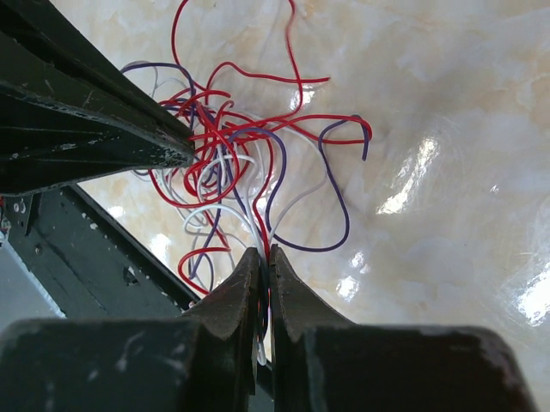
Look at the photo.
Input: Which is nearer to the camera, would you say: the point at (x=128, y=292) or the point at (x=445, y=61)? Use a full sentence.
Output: Depth-wise, of the point at (x=128, y=292) and the point at (x=445, y=61), the nearer is the point at (x=445, y=61).
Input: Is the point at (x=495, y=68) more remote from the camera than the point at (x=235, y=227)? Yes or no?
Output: No.
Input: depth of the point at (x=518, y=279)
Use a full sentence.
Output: The point at (x=518, y=279) is at a depth of 0.149 metres.
